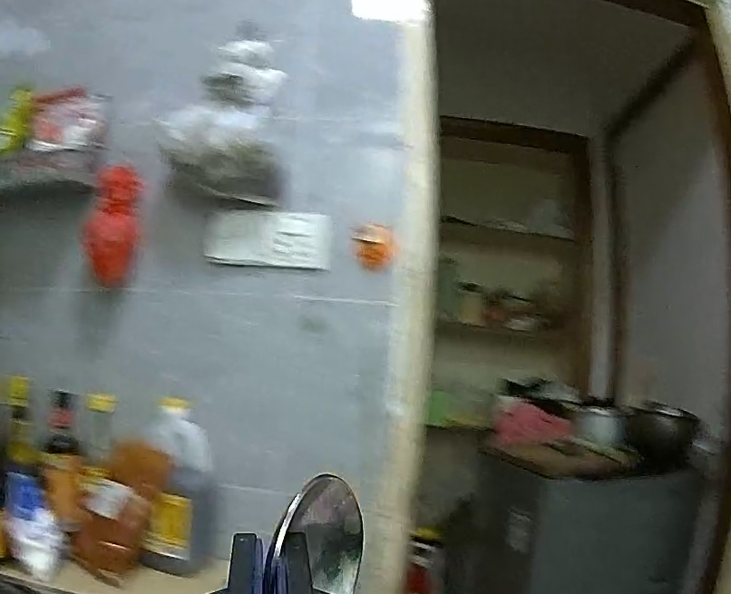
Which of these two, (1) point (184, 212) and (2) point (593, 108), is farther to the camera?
(2) point (593, 108)

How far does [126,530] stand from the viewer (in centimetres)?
64.5

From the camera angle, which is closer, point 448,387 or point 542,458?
point 542,458

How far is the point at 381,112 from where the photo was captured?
884mm

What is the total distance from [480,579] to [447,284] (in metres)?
1.12

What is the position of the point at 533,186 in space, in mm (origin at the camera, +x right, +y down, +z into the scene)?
(710, -479, 2244)

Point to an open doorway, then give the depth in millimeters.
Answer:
(567, 304), 2170 millimeters

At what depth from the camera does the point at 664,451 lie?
4.069ft

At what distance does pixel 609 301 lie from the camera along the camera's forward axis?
6.563 feet

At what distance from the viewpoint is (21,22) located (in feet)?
2.92

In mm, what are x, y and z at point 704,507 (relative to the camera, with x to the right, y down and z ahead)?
(894, 468, 1161)

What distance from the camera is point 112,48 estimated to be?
90.2 centimetres

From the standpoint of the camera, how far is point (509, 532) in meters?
1.29

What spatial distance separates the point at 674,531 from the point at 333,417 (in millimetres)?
981

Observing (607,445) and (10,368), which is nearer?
(10,368)

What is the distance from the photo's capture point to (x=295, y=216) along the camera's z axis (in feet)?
2.78

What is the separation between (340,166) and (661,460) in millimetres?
1064

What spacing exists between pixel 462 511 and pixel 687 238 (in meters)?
1.11

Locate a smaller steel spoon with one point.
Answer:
[319, 530]
